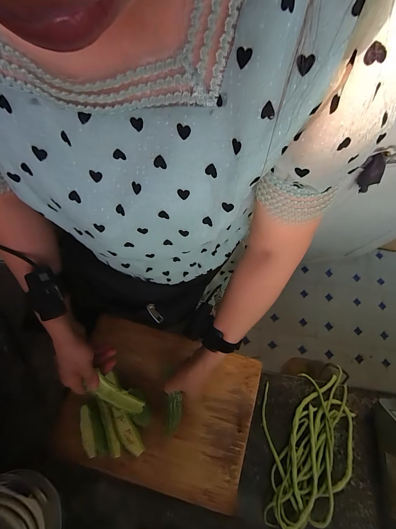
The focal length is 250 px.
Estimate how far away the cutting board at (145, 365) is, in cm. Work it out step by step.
Endpoints: (63, 403), (244, 459)
True span: about 38.1 cm
Apparent span = sqrt((244 - 63)^2 + (459 - 403)^2) = 189 px
Distance from the camera = focal length * true span / apparent span = 250 * 38.1 / 189 = 50.4 cm
